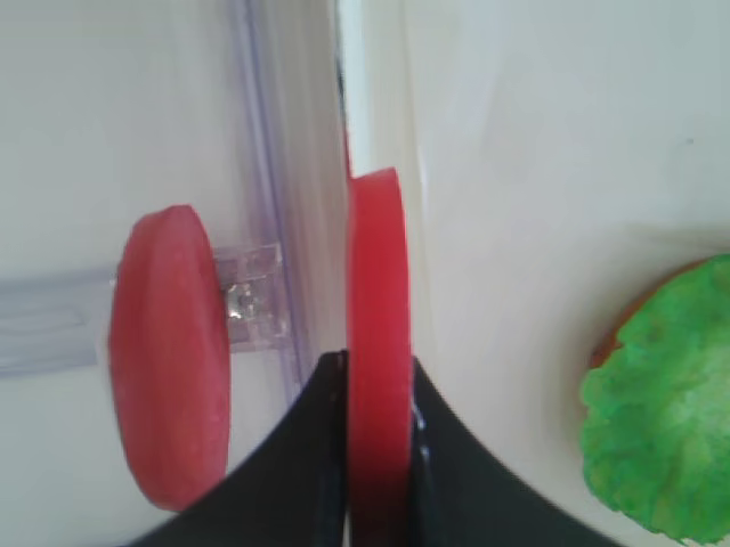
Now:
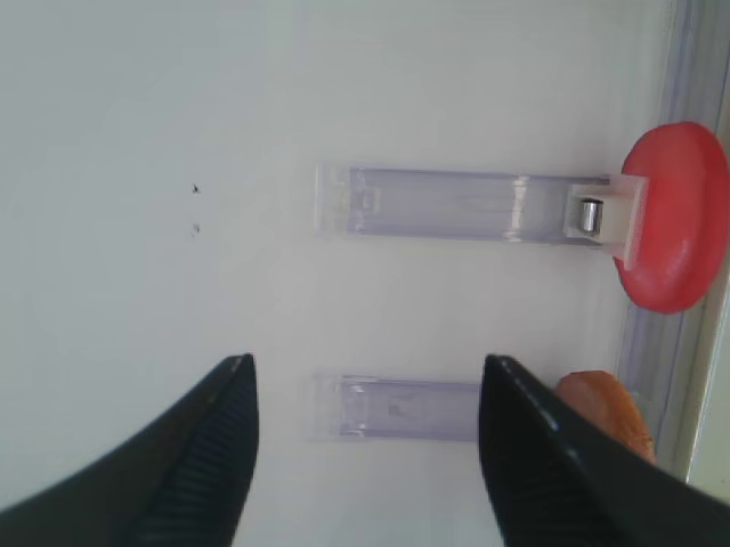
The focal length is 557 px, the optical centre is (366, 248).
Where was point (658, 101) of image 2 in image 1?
[233, 143]
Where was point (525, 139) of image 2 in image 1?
[54, 226]
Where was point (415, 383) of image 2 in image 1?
out of view
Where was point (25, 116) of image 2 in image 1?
out of view
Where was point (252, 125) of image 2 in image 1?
out of view
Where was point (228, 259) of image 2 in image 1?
out of view
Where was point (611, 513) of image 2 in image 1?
on the gripper
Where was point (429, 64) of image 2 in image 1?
out of view
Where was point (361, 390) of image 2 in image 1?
out of view
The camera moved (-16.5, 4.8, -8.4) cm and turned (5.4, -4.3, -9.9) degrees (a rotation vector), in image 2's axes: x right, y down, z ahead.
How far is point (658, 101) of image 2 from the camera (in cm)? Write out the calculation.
Match in image 1: (233, 143)
Lens distortion: small
Without the rotation = (233, 143) rotated by (-5.4, 4.3, 9.9) degrees = (293, 180)
Parallax in x = 293 - 658 = -365 px
Pixels from centre = 293 - 366 = -73 px
Depth = (focal length * move right - pixels from centre * move ahead) / parallax = (557 * (-16.5) - (-73) * (-8.4)) / (-365) = (-9190.5 - 613.2) / (-365) = -9803.7 / (-365) = 26.9 cm
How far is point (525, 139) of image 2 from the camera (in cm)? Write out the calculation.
Match in image 1: (54, 226)
Lens distortion: small
Without the rotation = (54, 226) rotated by (-5.4, 4.3, 9.9) degrees = (111, 230)
Parallax in x = 111 - 525 = -414 px
Pixels from centre = 111 - 366 = -255 px
Depth = (focal length * move right - pixels from centre * move ahead) / parallax = (557 * (-16.5) - (-255) * (-8.4)) / (-414) = (-9190.5 - 2142) / (-414) = -11332.5 / (-414) = 27.4 cm
